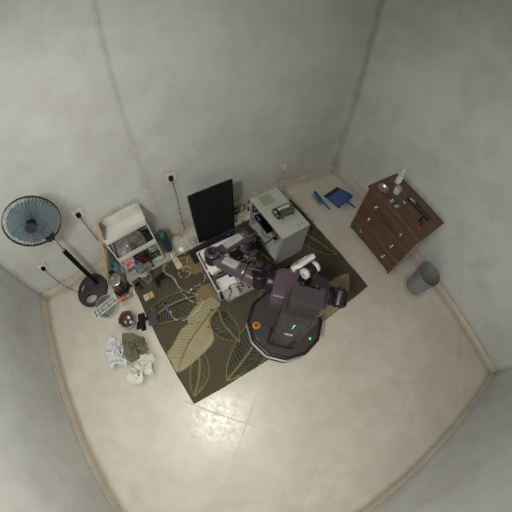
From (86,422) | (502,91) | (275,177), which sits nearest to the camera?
(502,91)

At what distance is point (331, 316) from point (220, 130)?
1.66 m

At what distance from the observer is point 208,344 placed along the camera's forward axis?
189.7 cm

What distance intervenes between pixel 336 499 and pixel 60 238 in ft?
9.40

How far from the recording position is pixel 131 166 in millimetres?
1574

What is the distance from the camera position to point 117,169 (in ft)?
5.00

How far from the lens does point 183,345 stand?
1.88m

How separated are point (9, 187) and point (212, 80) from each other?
1.44 meters

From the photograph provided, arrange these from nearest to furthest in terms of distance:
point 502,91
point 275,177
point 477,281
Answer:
point 502,91, point 477,281, point 275,177

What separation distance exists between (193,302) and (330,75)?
216.4 centimetres

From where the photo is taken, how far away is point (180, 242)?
2.33m

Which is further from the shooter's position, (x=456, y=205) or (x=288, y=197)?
(x=288, y=197)

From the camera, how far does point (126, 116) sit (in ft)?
4.17

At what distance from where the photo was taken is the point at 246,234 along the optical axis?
157.8 centimetres

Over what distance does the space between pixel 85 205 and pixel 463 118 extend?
9.018 ft

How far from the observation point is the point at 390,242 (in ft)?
6.68

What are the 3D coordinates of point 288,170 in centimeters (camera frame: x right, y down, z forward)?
(32.4, -85.1, 252.8)

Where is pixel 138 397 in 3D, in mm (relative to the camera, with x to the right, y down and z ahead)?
(-881, 1061, 1654)

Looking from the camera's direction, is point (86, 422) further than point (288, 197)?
No

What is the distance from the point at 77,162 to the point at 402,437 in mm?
3039

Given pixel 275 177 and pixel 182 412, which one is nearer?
pixel 182 412

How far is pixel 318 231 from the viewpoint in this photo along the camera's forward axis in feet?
8.03

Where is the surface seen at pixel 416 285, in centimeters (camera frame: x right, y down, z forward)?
(142.2, 26.1, 204.0)
